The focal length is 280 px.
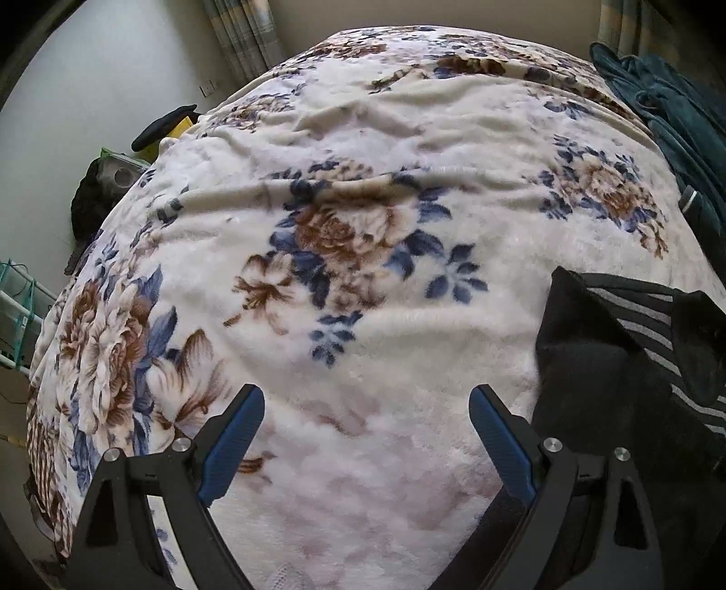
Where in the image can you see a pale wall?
(91, 91)

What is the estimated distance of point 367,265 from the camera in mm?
190

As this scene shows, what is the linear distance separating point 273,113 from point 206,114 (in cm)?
39.9

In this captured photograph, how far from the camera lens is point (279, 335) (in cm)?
17.5

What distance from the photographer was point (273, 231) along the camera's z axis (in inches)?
8.46

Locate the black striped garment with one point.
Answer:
(635, 363)

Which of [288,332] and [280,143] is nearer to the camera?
[288,332]

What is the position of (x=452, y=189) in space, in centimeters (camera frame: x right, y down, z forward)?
(7.1, -9.9, 20.9)

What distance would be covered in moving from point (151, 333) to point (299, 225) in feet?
0.536

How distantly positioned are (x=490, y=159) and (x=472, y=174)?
0.042 metres

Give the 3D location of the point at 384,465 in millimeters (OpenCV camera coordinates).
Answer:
(10, 88, 139)

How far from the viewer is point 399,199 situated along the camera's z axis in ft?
0.691

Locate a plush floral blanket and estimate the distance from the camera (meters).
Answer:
(363,227), 0.205 meters

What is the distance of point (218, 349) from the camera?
0.175 meters

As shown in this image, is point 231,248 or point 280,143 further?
point 280,143

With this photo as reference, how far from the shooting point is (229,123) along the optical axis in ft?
1.157

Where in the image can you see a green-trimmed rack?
(18,299)

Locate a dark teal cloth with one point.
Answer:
(671, 113)

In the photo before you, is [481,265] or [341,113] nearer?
[481,265]

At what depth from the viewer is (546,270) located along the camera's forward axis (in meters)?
0.176

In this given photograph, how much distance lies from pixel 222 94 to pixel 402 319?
1777mm

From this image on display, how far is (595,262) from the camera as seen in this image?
0.569 feet
